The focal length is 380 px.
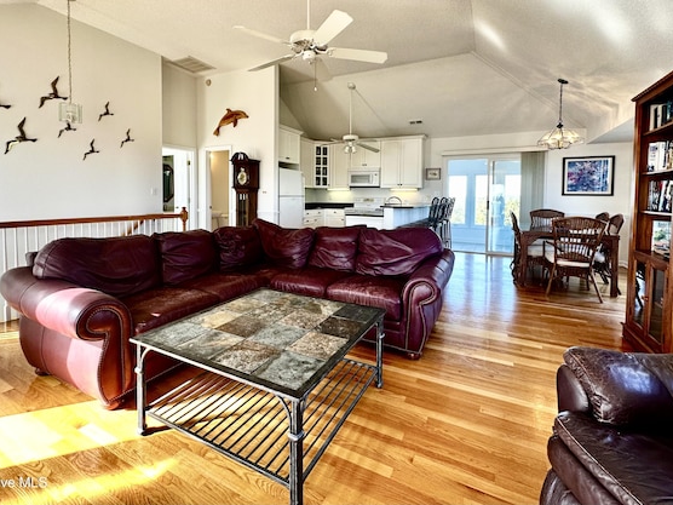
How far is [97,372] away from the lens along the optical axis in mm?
2052

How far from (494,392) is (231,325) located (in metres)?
1.69

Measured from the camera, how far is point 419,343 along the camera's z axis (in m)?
2.85

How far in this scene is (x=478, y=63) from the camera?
19.9 feet

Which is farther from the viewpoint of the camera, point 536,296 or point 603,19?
point 536,296

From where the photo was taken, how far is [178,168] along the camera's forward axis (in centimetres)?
696

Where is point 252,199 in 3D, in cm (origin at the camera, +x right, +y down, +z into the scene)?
(-142, -90, 634)

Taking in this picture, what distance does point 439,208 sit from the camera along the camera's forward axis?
6885 millimetres

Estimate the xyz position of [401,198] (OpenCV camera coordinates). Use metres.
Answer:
(1.47, -1.24, 8.68)

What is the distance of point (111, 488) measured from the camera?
61.7 inches

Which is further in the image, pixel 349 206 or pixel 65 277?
pixel 349 206

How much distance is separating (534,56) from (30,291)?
5.60 m

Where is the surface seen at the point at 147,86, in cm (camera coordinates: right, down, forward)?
(-276, -241, 544)

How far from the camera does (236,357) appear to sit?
1.70 meters

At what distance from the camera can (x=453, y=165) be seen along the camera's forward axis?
327 inches

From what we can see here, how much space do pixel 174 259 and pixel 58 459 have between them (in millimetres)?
1760

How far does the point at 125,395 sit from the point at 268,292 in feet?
3.60

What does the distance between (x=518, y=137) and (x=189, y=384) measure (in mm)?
7596

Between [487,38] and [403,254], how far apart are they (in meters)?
3.40

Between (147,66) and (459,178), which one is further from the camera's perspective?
(459,178)

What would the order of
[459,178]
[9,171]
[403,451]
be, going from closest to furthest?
[403,451] → [9,171] → [459,178]

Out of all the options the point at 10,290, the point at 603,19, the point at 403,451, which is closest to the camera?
the point at 403,451

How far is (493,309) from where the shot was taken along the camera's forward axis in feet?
13.9
